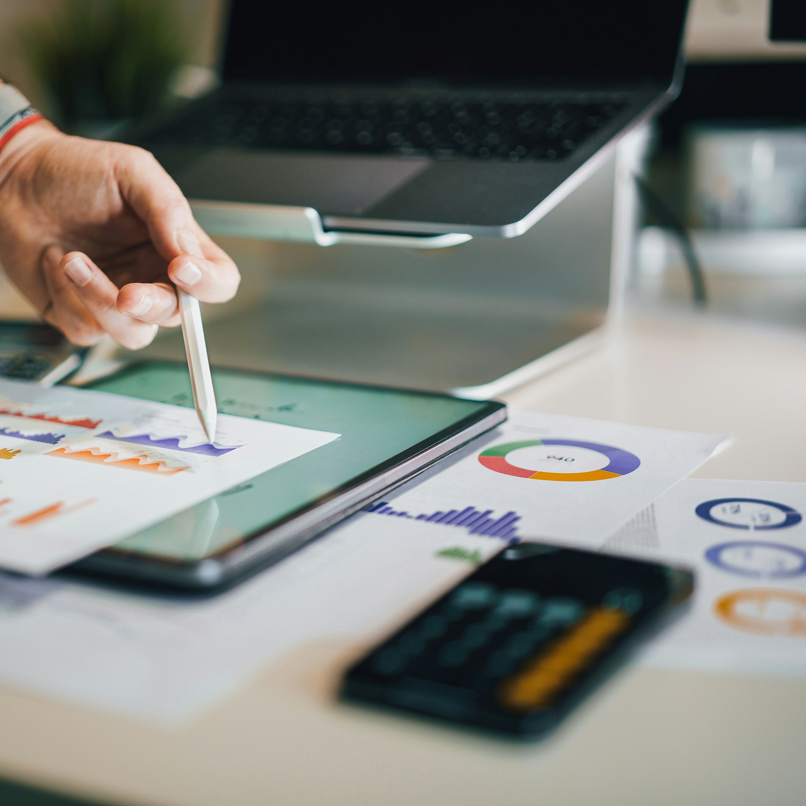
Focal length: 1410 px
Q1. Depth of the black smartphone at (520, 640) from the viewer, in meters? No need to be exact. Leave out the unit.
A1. 0.40

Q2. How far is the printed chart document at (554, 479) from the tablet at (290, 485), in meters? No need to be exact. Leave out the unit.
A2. 0.10

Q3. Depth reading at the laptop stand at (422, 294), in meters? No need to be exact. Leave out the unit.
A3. 0.78

